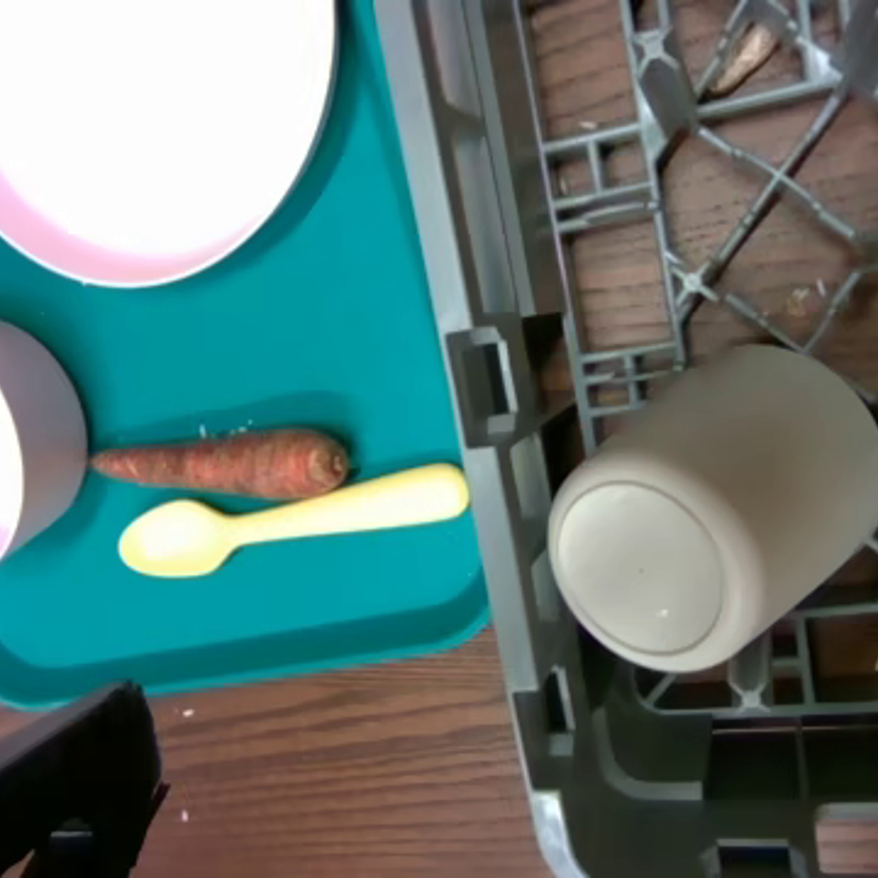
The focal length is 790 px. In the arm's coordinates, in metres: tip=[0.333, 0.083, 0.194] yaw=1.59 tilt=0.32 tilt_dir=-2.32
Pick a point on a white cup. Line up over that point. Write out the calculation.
White cup: at (718, 508)
Spot straight below the gripper: (622, 512)
Gap right in the picture ≈ 0.021 m
Gap up in the picture ≈ 0.004 m
Picture right, in the arm's axes = (cos(yaw), sin(yaw)) = (cos(1.59), sin(1.59)) = (-0.019, 1.000)
Picture up, in the arm's axes = (-sin(yaw), cos(yaw)) = (-1.000, -0.019)
Move = gap right × picture right + gap up × picture up = 0.021 × (-0.019, 1.000) + 0.004 × (-1.000, -0.019) = (-0.004, 0.021) m
Target = tip + move = (0.333, 0.083) + (-0.004, 0.021) = (0.329, 0.104) m
Length of the move = √((-0.004)² + 0.021²) = 0.021 m
Lined up before moving (within 0.02 m)? 0.021 ≥ 0.02, so no
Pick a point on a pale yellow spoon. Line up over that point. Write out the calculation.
Pale yellow spoon: at (181, 537)
Spot straight below the gripper: (622, 512)
Gap right in the picture ≈ -0.197 m
Gap up in the picture ≈ -0.057 m
Picture right, in the arm's axes = (cos(yaw), sin(yaw)) = (cos(1.59), sin(1.59)) = (-0.019, 1.000)
Picture up, in the arm's axes = (-sin(yaw), cos(yaw)) = (-1.000, -0.019)
Move = gap right × picture right + gap up × picture up = -0.197 × (-0.019, 1.000) + (-0.057) × (-1.000, -0.019) = (0.061, -0.196) m
Target = tip + move = (0.333, 0.083) + (0.061, -0.196) = (0.394, -0.113) m
Length of the move = √(0.061² + (-0.196)²) = 0.205 m
Lined up before moving (within 0.02 m)? 0.205 ≥ 0.02, so no
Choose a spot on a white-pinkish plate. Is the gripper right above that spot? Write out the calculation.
White-pinkish plate: at (123, 113)
Spot straight below the gripper: (622, 512)
Gap right in the picture ≈ -0.215 m
Gap up in the picture ≈ 0.114 m
Picture right, in the arm's axes = (cos(yaw), sin(yaw)) = (cos(1.59), sin(1.59)) = (-0.019, 1.000)
Picture up, in the arm's axes = (-sin(yaw), cos(yaw)) = (-1.000, -0.019)
Move = gap right × picture right + gap up × picture up = -0.215 × (-0.019, 1.000) + 0.114 × (-1.000, -0.019) = (-0.110, -0.217) m
Target = tip + move = (0.333, 0.083) + (-0.110, -0.217) = (0.223, -0.134) m
Length of the move = √((-0.110)² + (-0.217)²) = 0.243 m
Lined up (within 0.02 m)? 0.243 ≥ 0.02, so no
